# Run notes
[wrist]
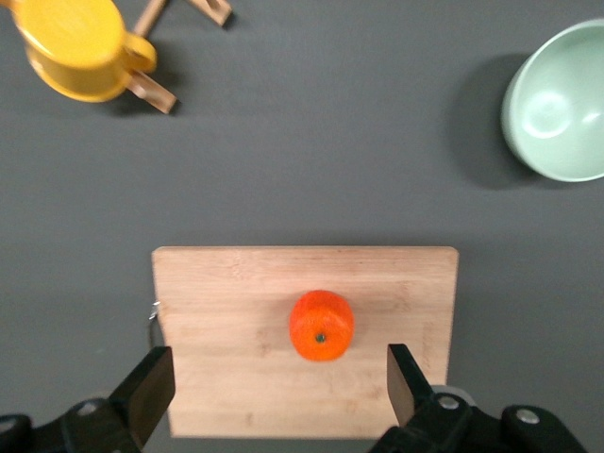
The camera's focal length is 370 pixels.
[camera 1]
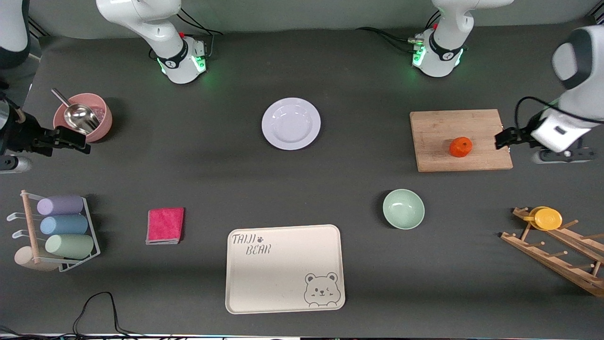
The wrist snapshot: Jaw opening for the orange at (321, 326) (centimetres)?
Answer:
7cm
